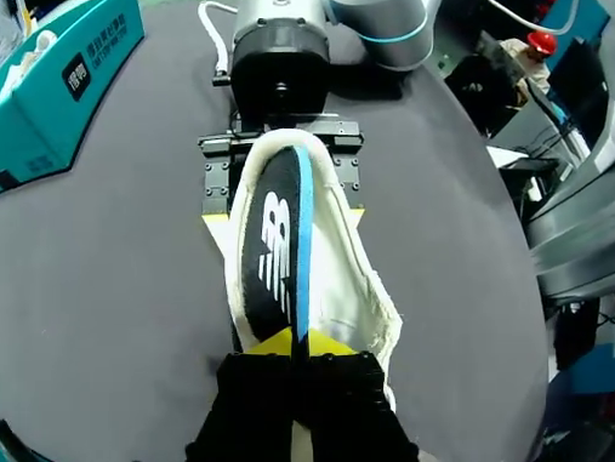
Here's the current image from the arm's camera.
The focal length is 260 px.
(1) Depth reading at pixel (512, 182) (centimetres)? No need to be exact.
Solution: Around 61 centimeters.
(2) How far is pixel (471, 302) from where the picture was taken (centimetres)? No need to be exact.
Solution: Around 23 centimeters.
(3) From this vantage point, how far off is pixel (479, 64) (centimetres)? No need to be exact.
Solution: Around 122 centimeters.
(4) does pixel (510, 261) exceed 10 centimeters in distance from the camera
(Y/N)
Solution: Y.
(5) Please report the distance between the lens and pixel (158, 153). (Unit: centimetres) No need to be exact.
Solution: Around 24 centimeters.
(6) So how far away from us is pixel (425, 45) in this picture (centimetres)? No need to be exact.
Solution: Around 24 centimeters.
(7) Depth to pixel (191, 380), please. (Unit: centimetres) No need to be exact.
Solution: Around 17 centimeters.
